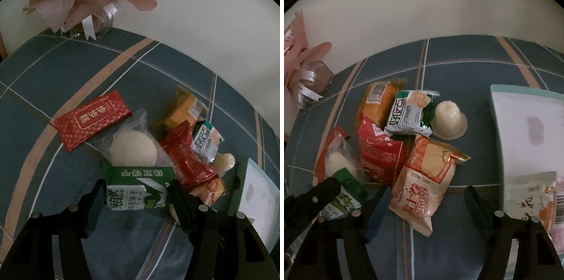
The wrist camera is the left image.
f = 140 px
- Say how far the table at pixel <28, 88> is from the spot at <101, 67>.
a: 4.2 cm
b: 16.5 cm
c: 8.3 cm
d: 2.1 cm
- b
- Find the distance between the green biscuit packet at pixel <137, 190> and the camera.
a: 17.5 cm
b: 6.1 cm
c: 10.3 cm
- c
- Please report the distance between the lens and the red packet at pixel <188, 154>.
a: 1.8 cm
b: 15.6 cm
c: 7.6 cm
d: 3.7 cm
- b
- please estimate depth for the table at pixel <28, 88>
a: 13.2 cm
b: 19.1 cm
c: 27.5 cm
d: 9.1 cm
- b
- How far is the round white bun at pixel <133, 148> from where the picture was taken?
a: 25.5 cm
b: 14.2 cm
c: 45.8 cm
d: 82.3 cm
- b
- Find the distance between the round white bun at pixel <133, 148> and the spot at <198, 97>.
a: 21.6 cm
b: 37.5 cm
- a
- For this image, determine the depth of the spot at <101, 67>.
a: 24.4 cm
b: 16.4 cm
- a
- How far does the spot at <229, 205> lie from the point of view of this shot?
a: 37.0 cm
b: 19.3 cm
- b
